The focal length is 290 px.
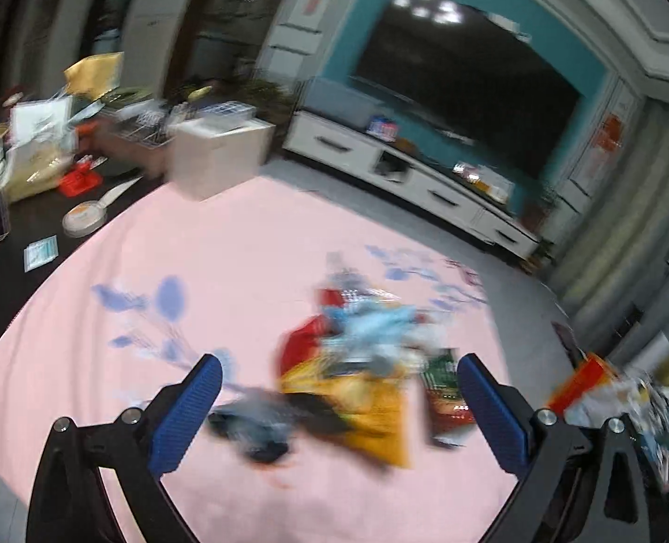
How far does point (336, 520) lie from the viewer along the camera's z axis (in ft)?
0.601

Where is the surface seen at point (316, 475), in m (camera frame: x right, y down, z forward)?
(-0.017, 0.185, 0.214)

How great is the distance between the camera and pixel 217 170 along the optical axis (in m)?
0.451

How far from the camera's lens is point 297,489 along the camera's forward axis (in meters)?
0.197

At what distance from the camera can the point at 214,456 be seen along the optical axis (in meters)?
0.194

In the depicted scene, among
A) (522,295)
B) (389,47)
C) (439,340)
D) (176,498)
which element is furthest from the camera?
(522,295)

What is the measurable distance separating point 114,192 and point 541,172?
2.655 meters

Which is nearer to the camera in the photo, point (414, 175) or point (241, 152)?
point (241, 152)

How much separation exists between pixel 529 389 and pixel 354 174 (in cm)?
169.2

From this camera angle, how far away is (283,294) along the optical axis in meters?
0.374

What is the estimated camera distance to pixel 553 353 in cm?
139.0

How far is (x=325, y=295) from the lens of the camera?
39.3 cm

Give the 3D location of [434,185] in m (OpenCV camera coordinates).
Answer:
(0.691, -0.600, 1.857)

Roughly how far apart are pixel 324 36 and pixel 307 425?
233.3cm

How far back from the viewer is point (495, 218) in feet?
6.264

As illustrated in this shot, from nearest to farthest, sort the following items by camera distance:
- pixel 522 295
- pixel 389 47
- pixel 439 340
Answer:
pixel 439 340
pixel 389 47
pixel 522 295

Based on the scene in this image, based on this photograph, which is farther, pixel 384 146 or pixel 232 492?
pixel 384 146

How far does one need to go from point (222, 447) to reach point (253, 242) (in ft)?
0.990

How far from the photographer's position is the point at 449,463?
0.856ft

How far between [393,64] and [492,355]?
2027mm

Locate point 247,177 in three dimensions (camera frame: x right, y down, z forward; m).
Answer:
(-0.184, -0.200, 0.568)

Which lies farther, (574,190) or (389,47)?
(574,190)

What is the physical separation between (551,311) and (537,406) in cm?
127.6
